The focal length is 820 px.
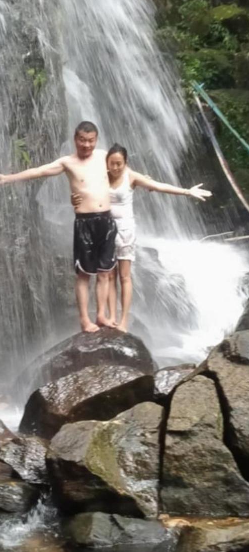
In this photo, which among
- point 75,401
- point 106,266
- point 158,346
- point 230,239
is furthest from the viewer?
point 230,239

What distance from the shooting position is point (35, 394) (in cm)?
595

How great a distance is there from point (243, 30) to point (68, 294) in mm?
7365

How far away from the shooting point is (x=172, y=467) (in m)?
4.54

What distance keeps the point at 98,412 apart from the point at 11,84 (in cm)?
414

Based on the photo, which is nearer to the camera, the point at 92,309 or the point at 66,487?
the point at 66,487

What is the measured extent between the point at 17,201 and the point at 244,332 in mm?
3784

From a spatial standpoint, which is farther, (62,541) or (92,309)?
(92,309)

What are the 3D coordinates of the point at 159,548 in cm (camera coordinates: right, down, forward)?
(18, 141, 419)

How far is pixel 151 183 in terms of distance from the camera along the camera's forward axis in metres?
6.94

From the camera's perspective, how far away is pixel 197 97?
41.5 ft

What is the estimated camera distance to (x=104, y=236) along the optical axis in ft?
22.5

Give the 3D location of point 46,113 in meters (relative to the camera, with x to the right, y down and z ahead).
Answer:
(-0.85, -1.75, 8.85)

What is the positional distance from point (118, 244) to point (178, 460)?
2820 mm

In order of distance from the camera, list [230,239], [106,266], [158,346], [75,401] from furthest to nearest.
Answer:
1. [230,239]
2. [158,346]
3. [106,266]
4. [75,401]

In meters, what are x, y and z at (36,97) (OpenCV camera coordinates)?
(-0.93, -1.89, 8.70)

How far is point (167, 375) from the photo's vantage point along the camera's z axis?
575 cm

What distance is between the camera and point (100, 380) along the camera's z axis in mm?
5800

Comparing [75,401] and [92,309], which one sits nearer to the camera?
[75,401]

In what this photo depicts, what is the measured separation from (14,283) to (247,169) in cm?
536

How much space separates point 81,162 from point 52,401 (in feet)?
6.59

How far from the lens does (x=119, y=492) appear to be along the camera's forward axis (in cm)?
445

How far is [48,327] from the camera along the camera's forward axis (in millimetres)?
8416
